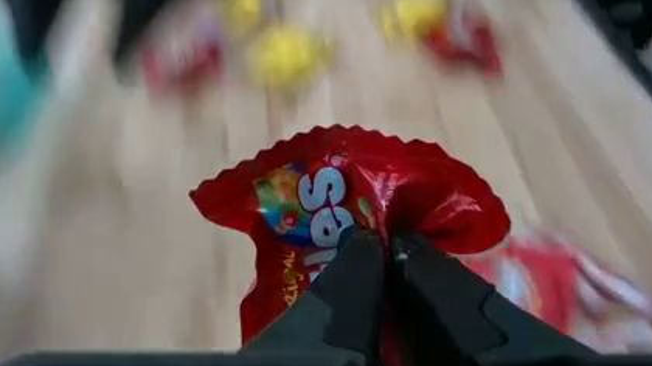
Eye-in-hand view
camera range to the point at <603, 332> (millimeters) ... 287
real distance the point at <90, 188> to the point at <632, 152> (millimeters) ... 420
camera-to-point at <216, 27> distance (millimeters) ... 516
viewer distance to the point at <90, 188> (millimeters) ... 389
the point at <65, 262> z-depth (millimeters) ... 347
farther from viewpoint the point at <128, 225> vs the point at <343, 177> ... point at <128, 225>
